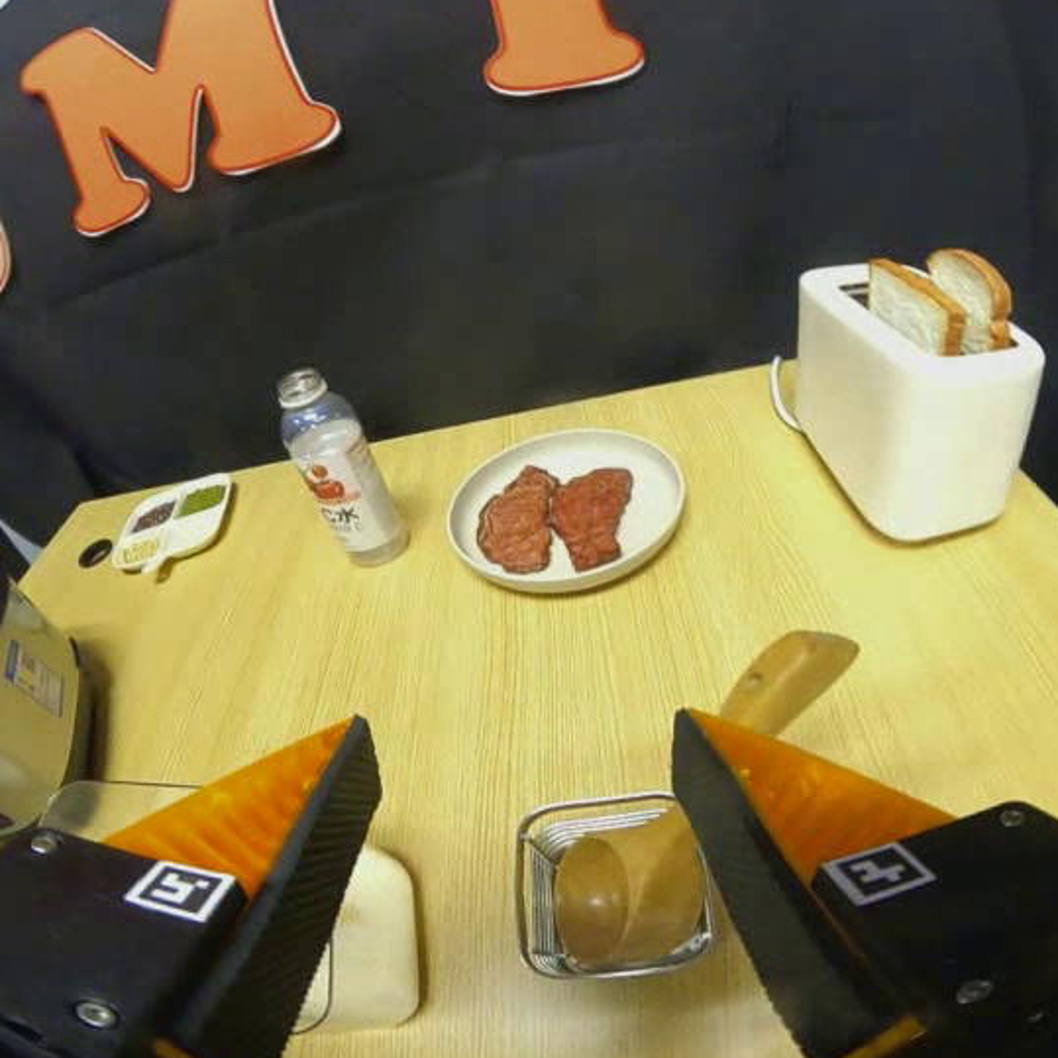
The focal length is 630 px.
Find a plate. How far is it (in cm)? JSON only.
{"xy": [568, 452], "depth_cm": 60.9}
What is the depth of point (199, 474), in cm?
86.7
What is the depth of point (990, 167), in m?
0.527
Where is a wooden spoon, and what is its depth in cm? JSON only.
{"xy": [629, 874], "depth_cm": 18.1}
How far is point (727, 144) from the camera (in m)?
0.573
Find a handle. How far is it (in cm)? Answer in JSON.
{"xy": [793, 668], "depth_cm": 16.3}
